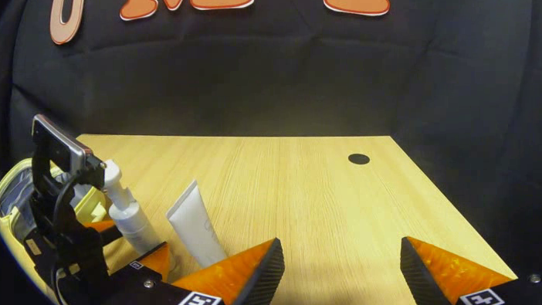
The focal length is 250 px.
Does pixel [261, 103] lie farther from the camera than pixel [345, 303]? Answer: yes
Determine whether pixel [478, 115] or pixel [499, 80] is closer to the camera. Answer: Pixel [499, 80], it seems.
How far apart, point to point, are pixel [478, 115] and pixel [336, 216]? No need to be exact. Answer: roughly 50 centimetres
